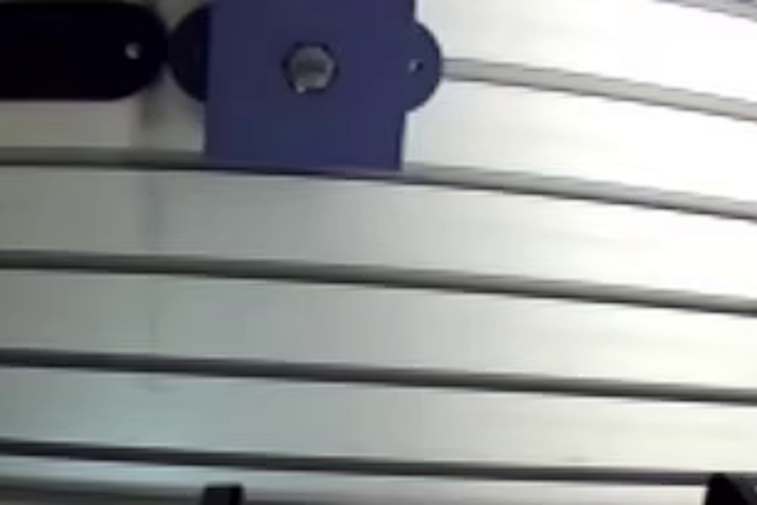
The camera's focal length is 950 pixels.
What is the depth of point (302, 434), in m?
0.471
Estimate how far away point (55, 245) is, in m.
0.428
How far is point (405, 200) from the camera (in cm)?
42.5
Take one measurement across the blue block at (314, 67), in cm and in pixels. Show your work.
Physical span: about 11.6 cm
Edge pixels: (170, 63), (438, 72)
Span in pixels = sqrt((438 - 170)^2 + (72 - 63)^2) = 268 px
